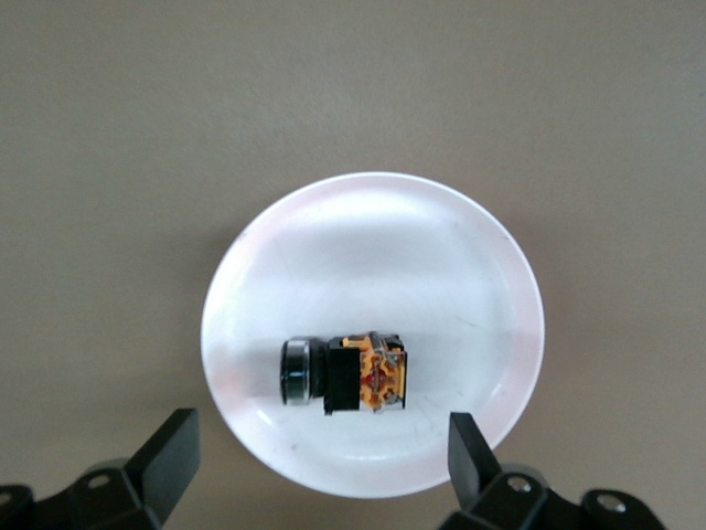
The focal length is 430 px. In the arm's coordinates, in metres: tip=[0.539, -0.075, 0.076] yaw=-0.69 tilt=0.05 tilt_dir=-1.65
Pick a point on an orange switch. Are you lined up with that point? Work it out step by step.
Orange switch: at (348, 372)
Going straight down, the gripper lands at: (330, 365)
Offset right in the image ≈ 0.009 m
Offset up in the image ≈ -0.003 m
Image right, in the arm's axes = (cos(yaw), sin(yaw)) = (cos(-0.69), sin(-0.69)) = (0.771, -0.637)
Image up, in the arm's axes = (-sin(yaw), cos(yaw)) = (0.637, 0.771)
Move = offset right × image right + offset up × image up = 0.009 × (0.771, -0.637) + (-0.003) × (0.637, 0.771) = (0.005, -0.008) m
New position = tip + move = (0.539, -0.075) + (0.005, -0.008) = (0.544, -0.083) m
Length of the move = √(0.005² + (-0.008)²) = 0.009 m
Lined up (within 0.02 m)? 0.009 < 0.02, so yes
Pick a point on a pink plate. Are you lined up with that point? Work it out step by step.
Pink plate: at (375, 248)
Going straight down, the gripper lands at: (330, 365)
Offset right in the image ≈ 0.025 m
Offset up in the image ≈ 0.057 m
Image right, in the arm's axes = (cos(yaw), sin(yaw)) = (cos(-0.69), sin(-0.69)) = (0.771, -0.637)
Image up, in the arm's axes = (-sin(yaw), cos(yaw)) = (0.637, 0.771)
Move = offset right × image right + offset up × image up = 0.025 × (0.771, -0.637) + 0.057 × (0.637, 0.771) = (0.056, 0.028) m
New position = tip + move = (0.539, -0.075) + (0.056, 0.028) = (0.595, -0.047) m
Length of the move = √(0.056² + 0.028²) = 0.063 m
Lined up (within 0.02 m)? 0.063 ≥ 0.02, so no
